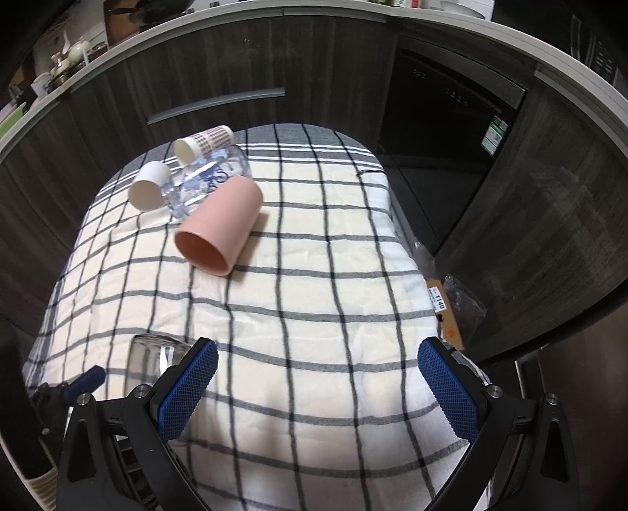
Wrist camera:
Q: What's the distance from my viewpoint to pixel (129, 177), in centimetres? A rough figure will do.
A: The depth is 37 cm.
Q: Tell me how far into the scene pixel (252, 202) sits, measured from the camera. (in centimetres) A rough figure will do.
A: I'd estimate 26 cm.
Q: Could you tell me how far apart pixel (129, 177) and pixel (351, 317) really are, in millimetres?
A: The distance is about 514 mm.
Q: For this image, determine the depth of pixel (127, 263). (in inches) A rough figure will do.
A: I'd say 10 in.
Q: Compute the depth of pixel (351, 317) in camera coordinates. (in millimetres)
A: It's 241 mm away.
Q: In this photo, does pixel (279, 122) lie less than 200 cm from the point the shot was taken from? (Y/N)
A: Y
